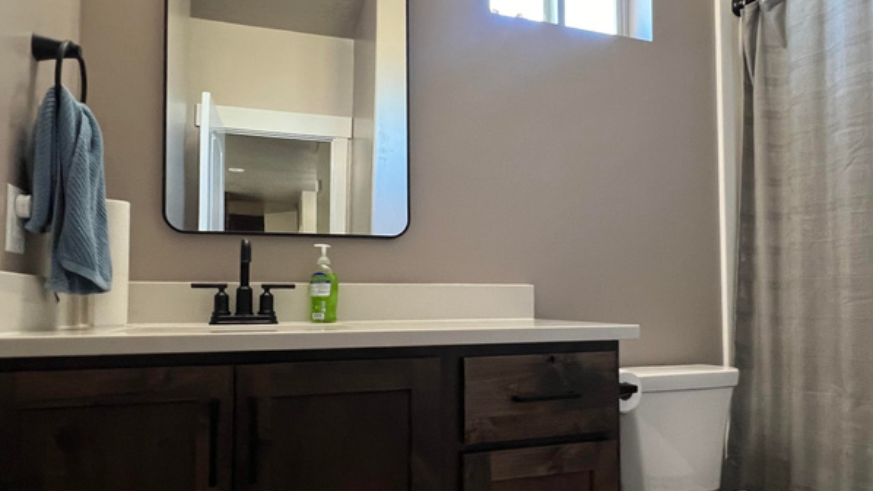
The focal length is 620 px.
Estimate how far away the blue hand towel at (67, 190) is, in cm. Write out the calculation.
Edge pixels: (57, 87), (71, 294)
Actual size: about 36.2 cm
Size in pixels = sqrt((71 - 57)^2 + (294 - 87)^2) = 207 px
Distance from the camera = focal length * actual size / size in pixels = 620 * 36.2 / 207 = 108.4 cm
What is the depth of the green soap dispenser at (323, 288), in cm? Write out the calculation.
Edge pixels: (323, 244), (323, 323)
Actual size: about 19.3 cm
Size in pixels = 323 - 244 = 79 px
Distance from the camera = focal length * actual size / size in pixels = 620 * 19.3 / 79 = 151.5 cm
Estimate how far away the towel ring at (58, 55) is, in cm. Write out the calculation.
Edge pixels: (33, 34), (87, 102)
Actual size: about 16.2 cm
Size in pixels = sqrt((87 - 33)^2 + (102 - 34)^2) = 87 px
Distance from the camera = focal length * actual size / size in pixels = 620 * 16.2 / 87 = 115.4 cm
